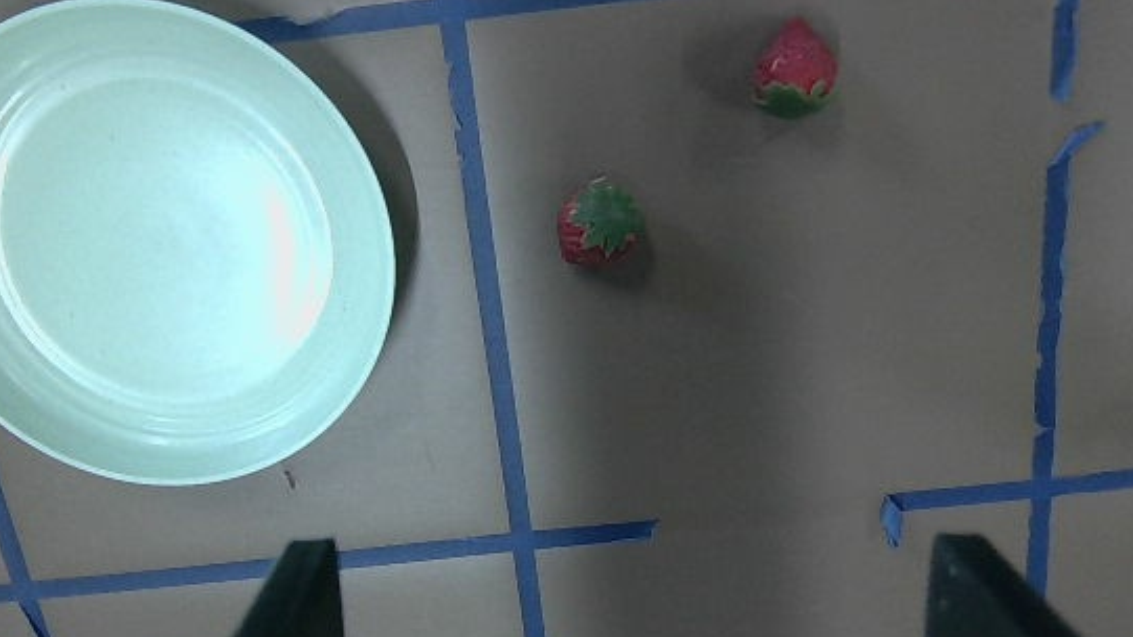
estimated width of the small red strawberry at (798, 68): 3 cm.
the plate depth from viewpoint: 40 cm.
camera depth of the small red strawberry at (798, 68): 36 cm.
